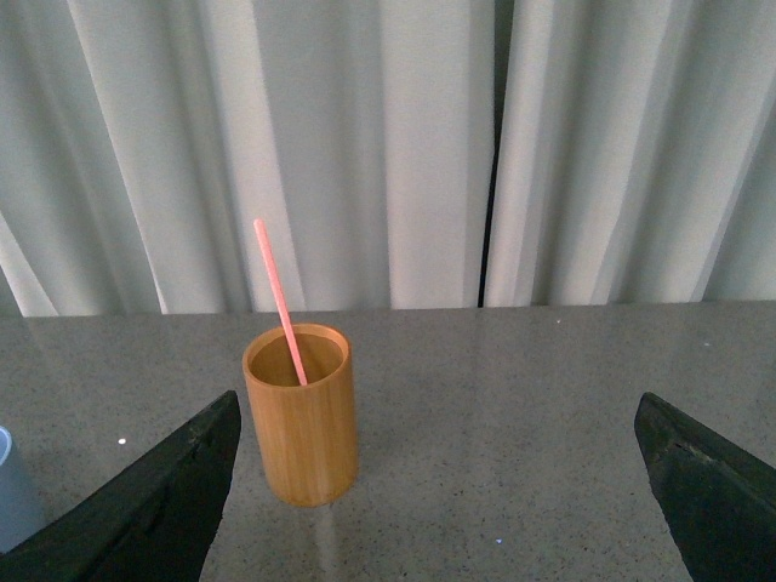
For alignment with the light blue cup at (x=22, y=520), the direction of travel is left.
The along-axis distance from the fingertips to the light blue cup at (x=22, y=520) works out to 5.4 inches.
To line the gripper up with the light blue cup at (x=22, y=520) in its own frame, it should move 10.6 inches left and 9.4 inches down.
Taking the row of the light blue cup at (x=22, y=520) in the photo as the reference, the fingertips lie above it.
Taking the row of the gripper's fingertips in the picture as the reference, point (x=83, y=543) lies below it.
